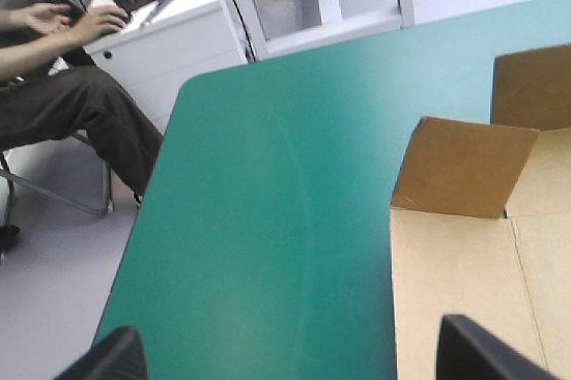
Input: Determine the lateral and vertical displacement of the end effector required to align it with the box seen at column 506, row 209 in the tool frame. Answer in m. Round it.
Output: 0.18 m right / 0.07 m down.
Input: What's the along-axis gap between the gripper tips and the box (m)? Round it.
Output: 0.30 m.
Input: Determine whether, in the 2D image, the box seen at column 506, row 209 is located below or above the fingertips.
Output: Above.
